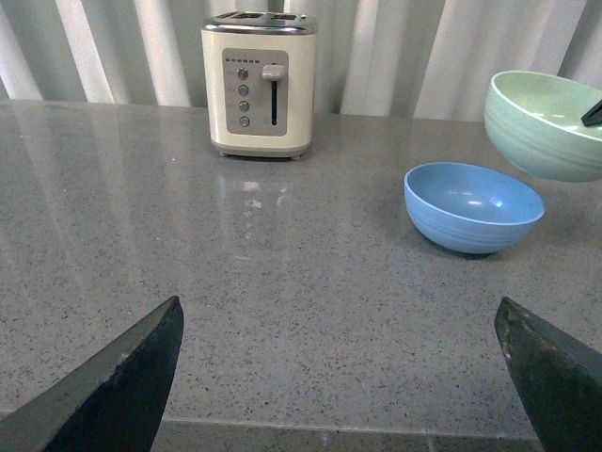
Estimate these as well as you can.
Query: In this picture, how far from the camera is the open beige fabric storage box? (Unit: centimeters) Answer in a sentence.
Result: No open beige fabric storage box in view, so I can't say.
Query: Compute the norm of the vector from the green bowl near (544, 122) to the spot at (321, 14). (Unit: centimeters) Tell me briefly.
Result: Roughly 53.2 centimeters.
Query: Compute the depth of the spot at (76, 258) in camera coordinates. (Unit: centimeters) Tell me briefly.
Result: 34.9 centimeters or so.
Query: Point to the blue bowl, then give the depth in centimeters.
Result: (473, 206), 43.0 centimeters
